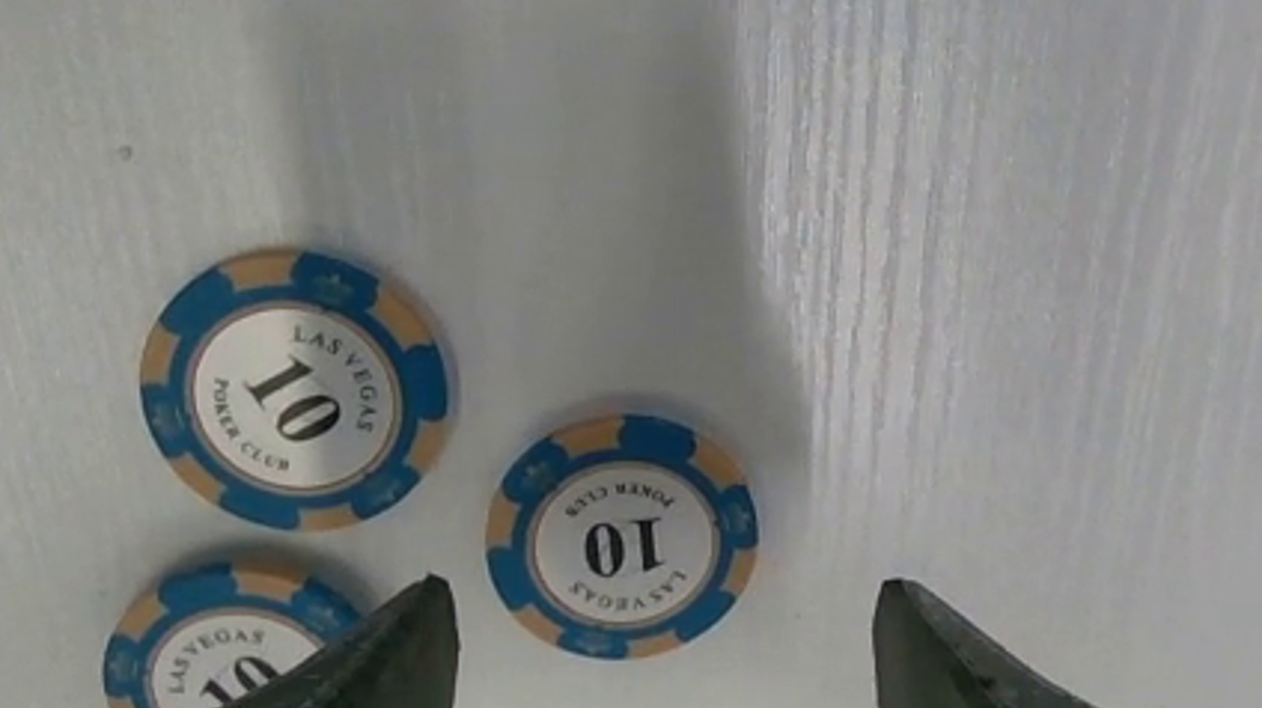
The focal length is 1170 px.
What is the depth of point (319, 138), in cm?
14.4
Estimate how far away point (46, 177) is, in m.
0.142
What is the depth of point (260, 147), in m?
0.144
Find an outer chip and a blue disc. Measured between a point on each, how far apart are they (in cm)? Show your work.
Outer chip: pixel (296, 391), depth ≈ 15.6 cm
Blue disc: pixel (224, 629), depth ≈ 16.8 cm
Gap across the image ≈ 3.7 cm
Depth gap = 16.8 - 15.6 = 1.2 cm
Total distance = sqrt(gap across the image^2 + depth gap^2) = sqrt(3.7^2 + 1.2^2) = 3.9 cm
